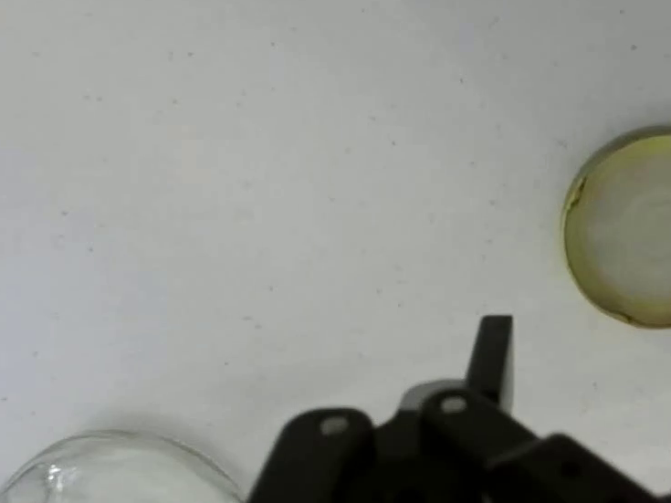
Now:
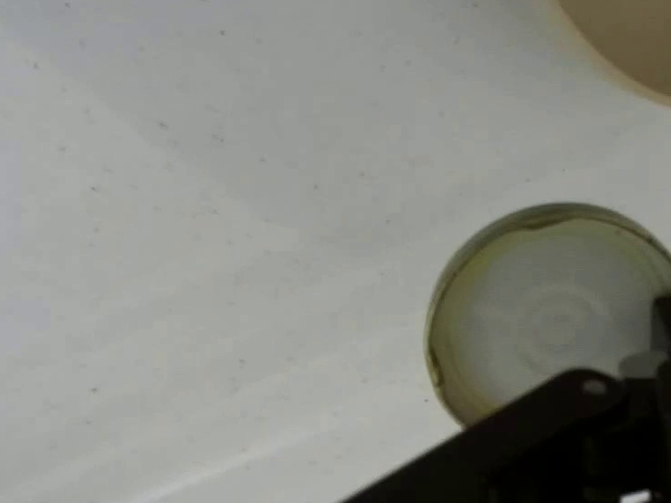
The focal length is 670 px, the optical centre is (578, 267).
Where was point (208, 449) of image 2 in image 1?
hidden
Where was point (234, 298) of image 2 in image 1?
[596, 322]
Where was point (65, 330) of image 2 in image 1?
[452, 332]
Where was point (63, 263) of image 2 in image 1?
[459, 271]
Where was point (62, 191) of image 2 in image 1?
[468, 204]
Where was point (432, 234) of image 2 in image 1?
out of view
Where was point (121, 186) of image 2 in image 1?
[518, 204]
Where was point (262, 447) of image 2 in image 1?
hidden
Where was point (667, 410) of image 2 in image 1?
on the gripper
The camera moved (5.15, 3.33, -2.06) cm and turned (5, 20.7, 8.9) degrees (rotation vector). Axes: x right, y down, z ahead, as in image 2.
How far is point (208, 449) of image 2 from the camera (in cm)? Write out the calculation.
Same point in image 1: hidden, so can't triangulate
Depth ≈ 24.8 cm
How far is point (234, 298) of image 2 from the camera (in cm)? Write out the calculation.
Same point in image 1: (596, 322)
Lens distortion: small
Corrected for the turn = (596, 322) rotated by (-5, -20.7, -8.9) degrees = (359, 403)
Parallax in x = 359 - 234 = 125 px
Pixels from centre = 359 - 578 = -219 px
Depth = (focal length × move right - pixels from centre × move ahead) / parallax = (670 × 5.15 - (-219) × (-2.06)) / 125 = (3450.5 - 451.14) / 125 = 2999.36 / 125 = 24.0 cm
